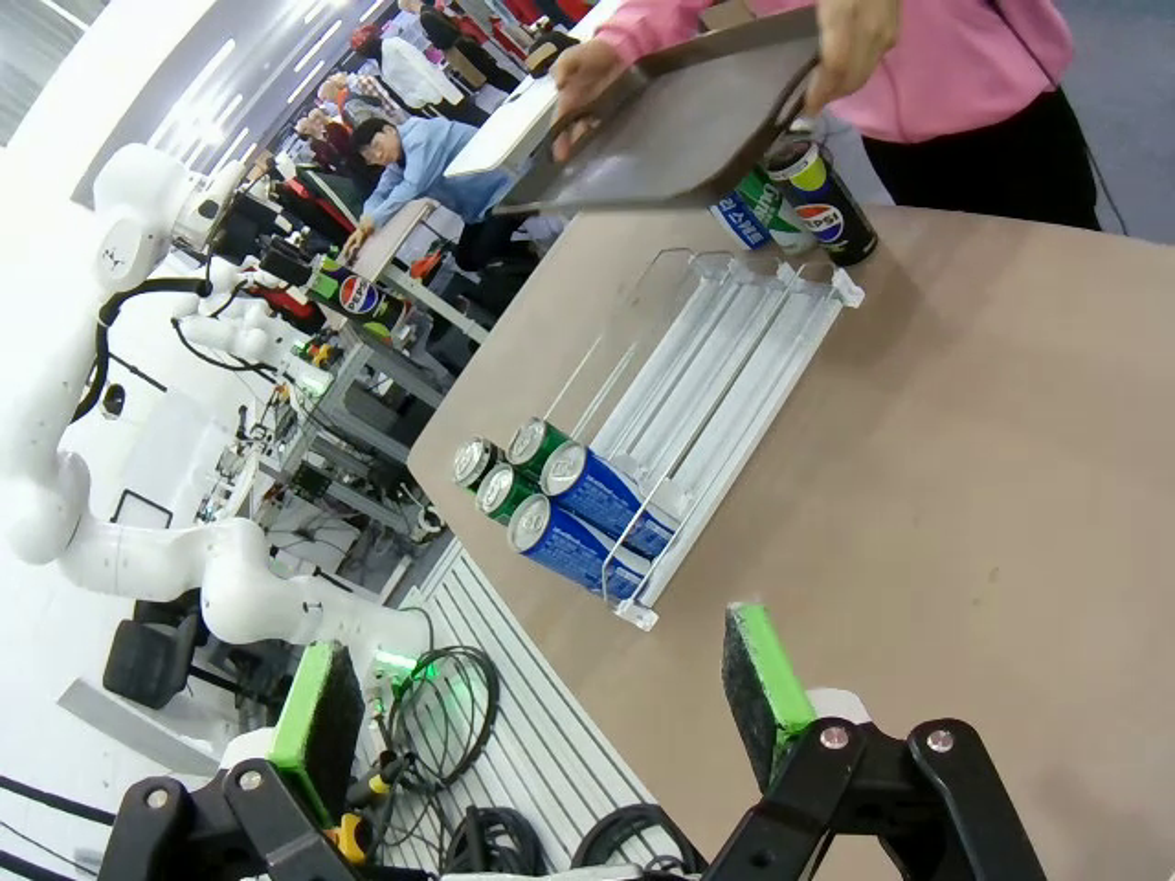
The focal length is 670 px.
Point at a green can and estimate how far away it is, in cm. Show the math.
Location: (503, 490)
Endpoints: (483, 512), (522, 474)
Span in the image = sqrt((522 - 483)**2 + (512 - 474)**2) = 54 px
Physical span ~ 5.1 cm
Depth = focal length * physical span / span in the image = 670 * 5.1 / 54 = 63.3 cm
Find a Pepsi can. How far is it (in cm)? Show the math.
Location: (548, 533)
Endpoints: (562, 572), (590, 527)
Span in the image = sqrt((590 - 562)**2 + (572 - 527)**2) = 53 px
Physical span ~ 4.6 cm
Depth = focal length * physical span / span in the image = 670 * 4.6 / 53 = 58.2 cm
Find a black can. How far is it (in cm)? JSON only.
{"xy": [801, 173], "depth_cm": 54.6}
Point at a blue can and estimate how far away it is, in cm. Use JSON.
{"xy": [581, 481], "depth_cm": 53.2}
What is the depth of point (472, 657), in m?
0.972
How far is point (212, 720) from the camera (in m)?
3.039
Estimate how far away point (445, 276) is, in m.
3.402
